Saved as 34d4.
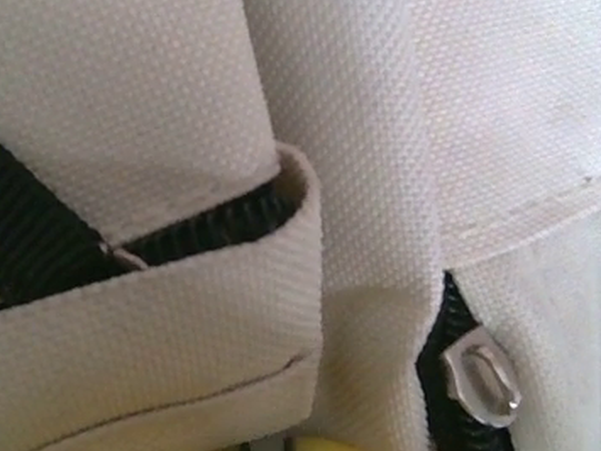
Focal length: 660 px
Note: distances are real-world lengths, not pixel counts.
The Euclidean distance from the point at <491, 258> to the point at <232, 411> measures 5 centimetres.
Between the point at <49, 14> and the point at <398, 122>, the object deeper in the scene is the point at <398, 122>.
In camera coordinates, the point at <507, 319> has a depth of 11 centimetres.
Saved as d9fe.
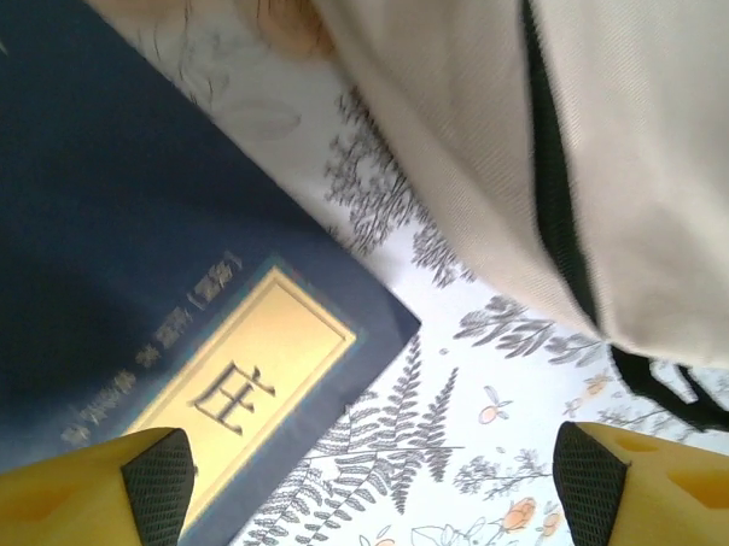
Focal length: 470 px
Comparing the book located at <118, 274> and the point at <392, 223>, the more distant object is the point at <392, 223>.
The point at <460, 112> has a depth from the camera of 10 centimetres.
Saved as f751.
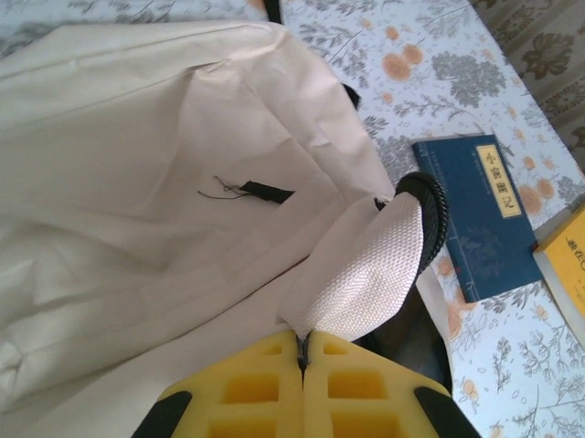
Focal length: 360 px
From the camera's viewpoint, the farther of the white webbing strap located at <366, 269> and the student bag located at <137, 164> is the student bag.
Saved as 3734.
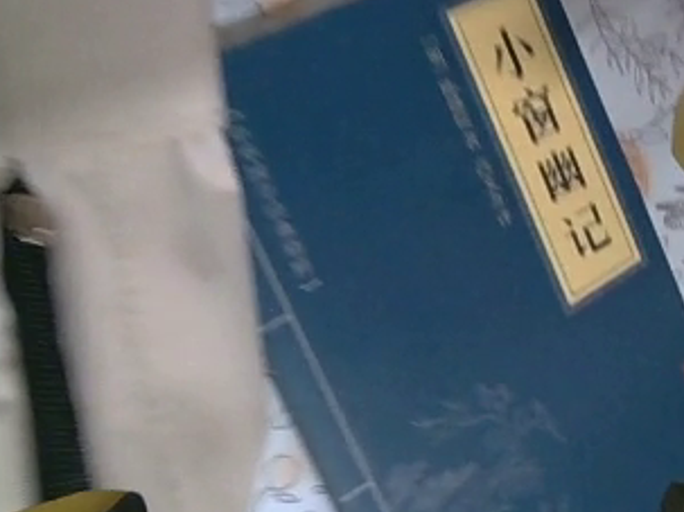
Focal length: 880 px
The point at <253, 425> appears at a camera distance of 19 centimetres.
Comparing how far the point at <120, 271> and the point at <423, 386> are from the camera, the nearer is the point at <120, 271>.
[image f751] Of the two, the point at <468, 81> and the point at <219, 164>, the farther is the point at <468, 81>.
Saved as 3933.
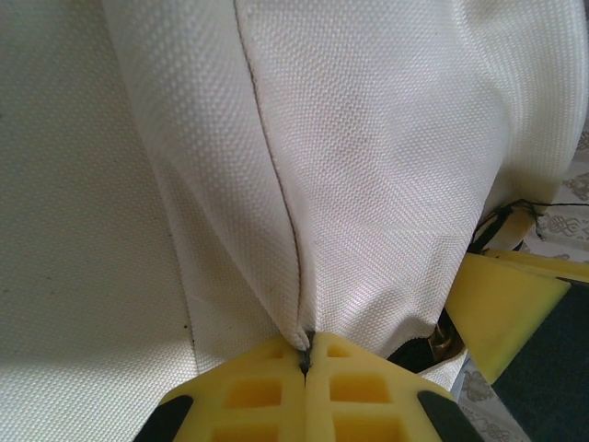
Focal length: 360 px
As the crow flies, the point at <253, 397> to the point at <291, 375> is 1 centimetre.
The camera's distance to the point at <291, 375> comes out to 7 centimetres.
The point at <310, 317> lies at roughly 9 centimetres from the camera.
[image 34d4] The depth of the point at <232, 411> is 8 centimetres.
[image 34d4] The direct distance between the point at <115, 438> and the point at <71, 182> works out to 3 centimetres.
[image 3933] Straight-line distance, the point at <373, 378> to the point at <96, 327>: 7 centimetres.
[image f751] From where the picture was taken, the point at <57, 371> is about 23 centimetres away.
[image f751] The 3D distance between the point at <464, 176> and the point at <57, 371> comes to 42 centimetres.
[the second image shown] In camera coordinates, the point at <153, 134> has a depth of 11 centimetres.
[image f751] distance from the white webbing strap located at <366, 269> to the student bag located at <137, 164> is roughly 25 centimetres
